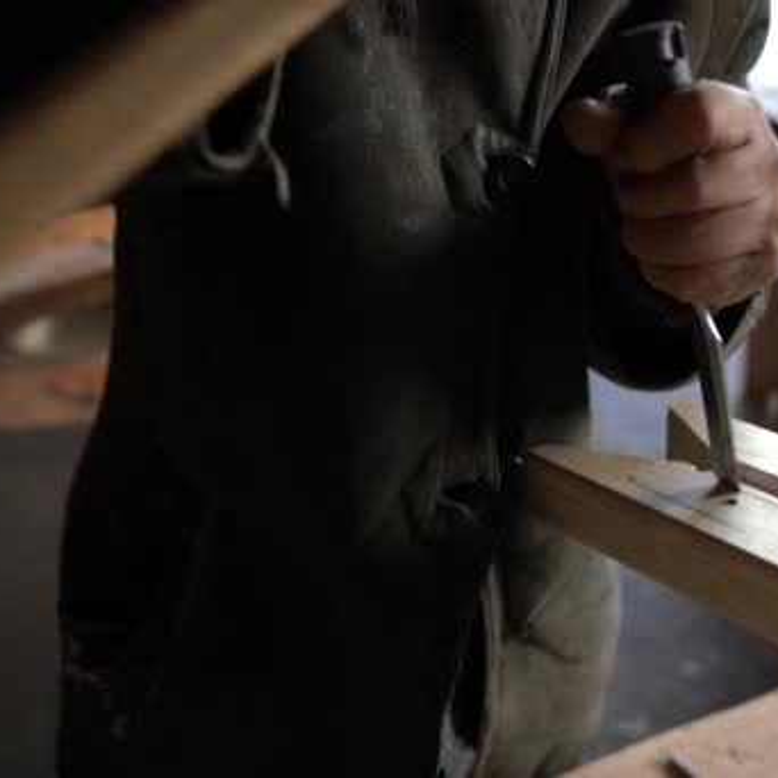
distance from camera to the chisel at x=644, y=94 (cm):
112.0
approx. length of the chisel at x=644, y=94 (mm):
255
